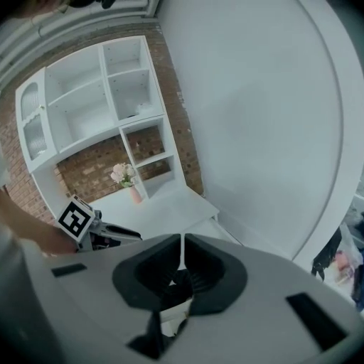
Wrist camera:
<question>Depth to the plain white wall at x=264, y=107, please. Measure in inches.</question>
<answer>14</answer>
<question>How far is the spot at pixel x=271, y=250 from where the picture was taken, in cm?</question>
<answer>58</answer>
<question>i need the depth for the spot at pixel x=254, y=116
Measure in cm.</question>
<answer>43</answer>
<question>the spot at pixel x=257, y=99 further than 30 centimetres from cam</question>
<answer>yes</answer>
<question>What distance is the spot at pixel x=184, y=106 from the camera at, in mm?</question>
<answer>910</answer>
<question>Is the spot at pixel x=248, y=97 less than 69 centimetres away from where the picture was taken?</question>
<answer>yes</answer>
